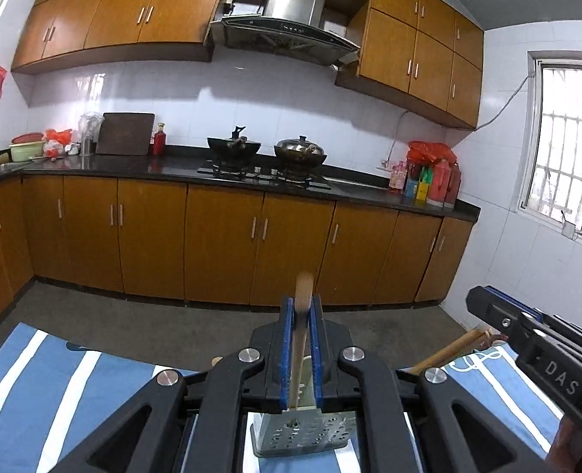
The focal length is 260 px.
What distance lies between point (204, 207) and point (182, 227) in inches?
6.22

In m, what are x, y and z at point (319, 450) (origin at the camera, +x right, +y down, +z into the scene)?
(0.035, 0.283, 0.264)

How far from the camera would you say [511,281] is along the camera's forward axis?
4.197 feet

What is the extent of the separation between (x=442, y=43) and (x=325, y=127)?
1160 millimetres

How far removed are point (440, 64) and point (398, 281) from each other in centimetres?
160.6

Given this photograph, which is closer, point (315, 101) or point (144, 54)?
point (144, 54)

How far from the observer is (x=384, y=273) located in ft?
5.309

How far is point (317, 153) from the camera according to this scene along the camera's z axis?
1454 mm

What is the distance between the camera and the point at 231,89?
154.3cm

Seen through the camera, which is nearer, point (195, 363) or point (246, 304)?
point (195, 363)

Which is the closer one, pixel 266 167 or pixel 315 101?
pixel 266 167

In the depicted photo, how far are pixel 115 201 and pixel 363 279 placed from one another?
4.897 ft

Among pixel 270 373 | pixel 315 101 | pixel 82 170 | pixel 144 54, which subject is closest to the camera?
pixel 270 373

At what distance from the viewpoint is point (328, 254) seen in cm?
147.8

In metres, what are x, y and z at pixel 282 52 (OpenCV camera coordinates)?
(-0.071, -1.222, 1.459)

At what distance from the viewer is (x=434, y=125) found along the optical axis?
1913mm

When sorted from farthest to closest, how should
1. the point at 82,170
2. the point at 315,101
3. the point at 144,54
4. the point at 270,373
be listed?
the point at 315,101 → the point at 144,54 → the point at 82,170 → the point at 270,373

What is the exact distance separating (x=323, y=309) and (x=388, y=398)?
1674mm

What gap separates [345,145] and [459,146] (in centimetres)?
101.6

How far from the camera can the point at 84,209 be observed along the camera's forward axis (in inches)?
42.57

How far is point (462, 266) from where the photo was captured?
68.41 inches

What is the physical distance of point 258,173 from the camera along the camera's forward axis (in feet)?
4.598

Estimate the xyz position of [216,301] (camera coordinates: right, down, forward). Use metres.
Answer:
(-0.431, 0.375, 1.457)
